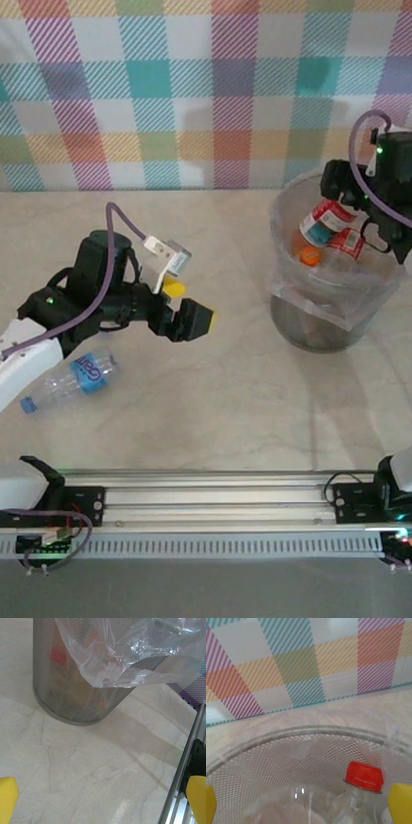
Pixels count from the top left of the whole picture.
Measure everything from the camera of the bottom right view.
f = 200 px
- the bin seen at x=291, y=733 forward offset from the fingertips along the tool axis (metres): 0.077
